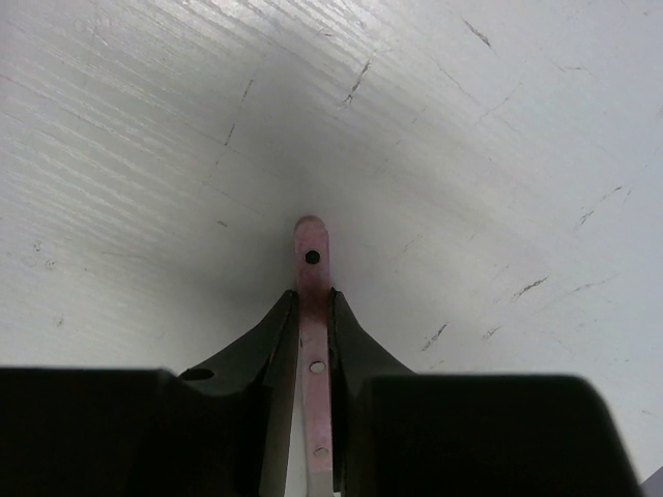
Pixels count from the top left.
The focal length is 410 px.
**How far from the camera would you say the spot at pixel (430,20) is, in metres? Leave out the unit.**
0.117

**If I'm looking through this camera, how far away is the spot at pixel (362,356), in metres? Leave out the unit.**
0.085

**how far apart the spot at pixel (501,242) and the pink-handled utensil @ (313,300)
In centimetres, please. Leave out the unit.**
7.4

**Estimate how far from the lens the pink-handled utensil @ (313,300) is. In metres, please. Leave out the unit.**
0.145

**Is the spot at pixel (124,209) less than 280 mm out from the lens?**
Yes.

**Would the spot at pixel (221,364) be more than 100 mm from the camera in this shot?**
No.

